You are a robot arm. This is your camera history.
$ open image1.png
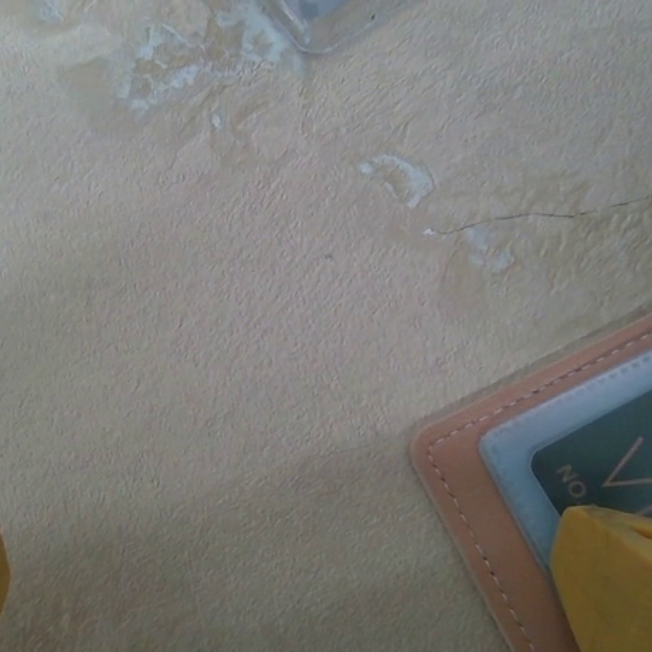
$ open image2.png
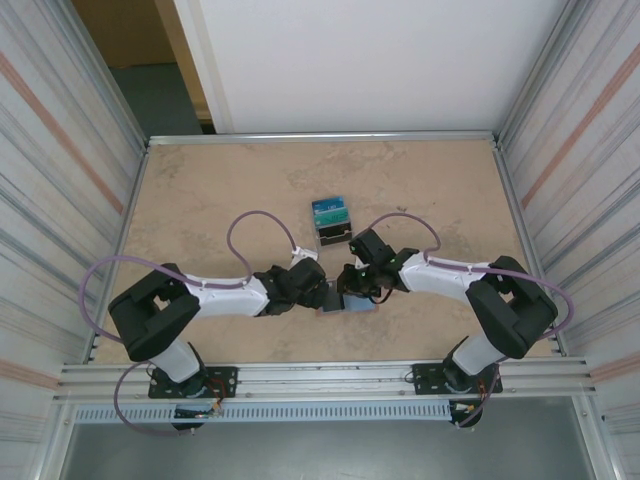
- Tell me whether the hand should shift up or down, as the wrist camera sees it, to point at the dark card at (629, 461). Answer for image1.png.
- up
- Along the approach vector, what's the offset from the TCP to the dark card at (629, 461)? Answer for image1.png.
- 0.007 m
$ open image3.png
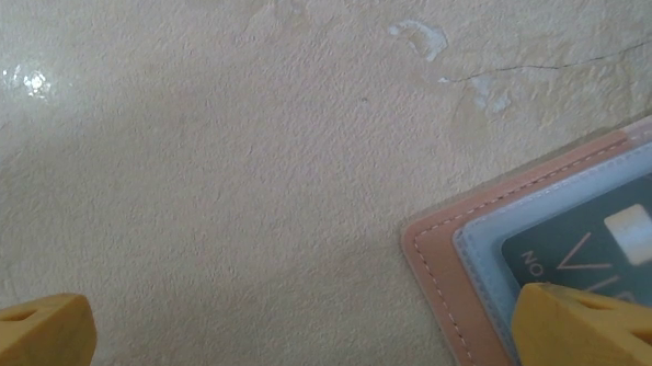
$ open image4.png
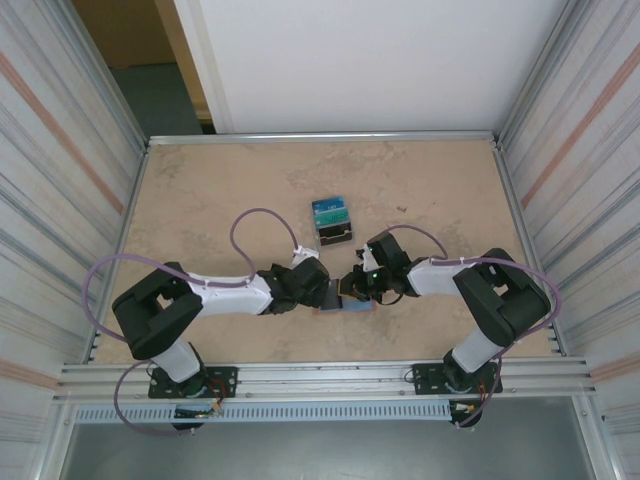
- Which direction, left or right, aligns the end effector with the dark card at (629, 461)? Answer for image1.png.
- right
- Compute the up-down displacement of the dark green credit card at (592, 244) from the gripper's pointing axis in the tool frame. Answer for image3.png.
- 0.011 m up
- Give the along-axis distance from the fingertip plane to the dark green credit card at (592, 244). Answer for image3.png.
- 0.008 m
